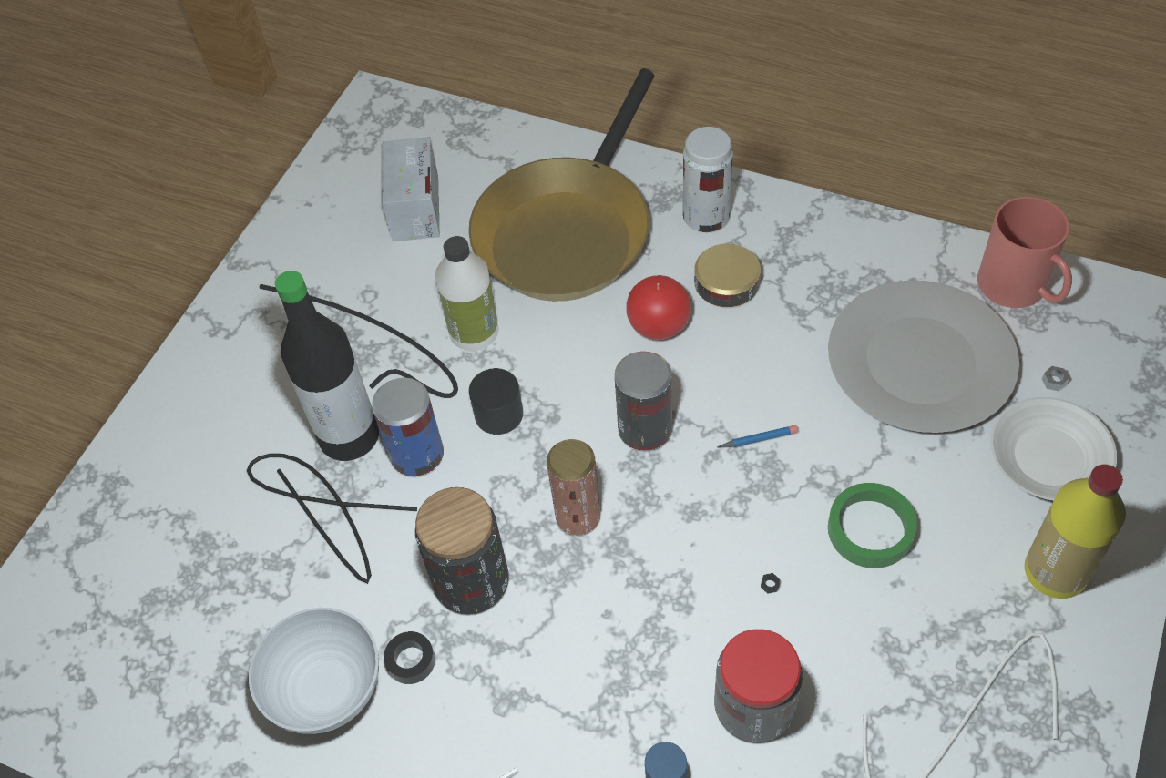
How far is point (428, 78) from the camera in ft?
9.364

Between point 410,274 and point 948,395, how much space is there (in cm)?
71.5

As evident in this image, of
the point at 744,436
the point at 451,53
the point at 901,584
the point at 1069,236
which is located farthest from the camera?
the point at 451,53

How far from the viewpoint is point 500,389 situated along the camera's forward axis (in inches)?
61.59

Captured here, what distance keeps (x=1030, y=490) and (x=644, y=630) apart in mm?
471

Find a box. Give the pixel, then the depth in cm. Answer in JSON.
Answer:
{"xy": [410, 189], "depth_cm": 172.8}

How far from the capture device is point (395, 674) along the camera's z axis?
1.409m

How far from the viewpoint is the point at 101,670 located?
145.2cm

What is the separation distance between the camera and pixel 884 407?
1.571 meters

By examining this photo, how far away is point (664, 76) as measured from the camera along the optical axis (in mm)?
2816

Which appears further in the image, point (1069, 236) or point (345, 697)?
point (1069, 236)

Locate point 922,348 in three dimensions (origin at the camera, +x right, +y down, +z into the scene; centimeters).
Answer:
(42.4, -5.1, 162.6)

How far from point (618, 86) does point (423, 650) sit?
5.547 ft

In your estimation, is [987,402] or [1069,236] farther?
[1069,236]

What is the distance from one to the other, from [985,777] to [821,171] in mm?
1551

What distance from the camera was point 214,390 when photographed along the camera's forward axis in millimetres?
1659

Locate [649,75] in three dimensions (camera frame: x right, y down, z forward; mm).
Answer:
(94, -442, 1833)

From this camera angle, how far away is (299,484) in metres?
1.573

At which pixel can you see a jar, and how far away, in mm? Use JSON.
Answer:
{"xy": [757, 685], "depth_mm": 1285}
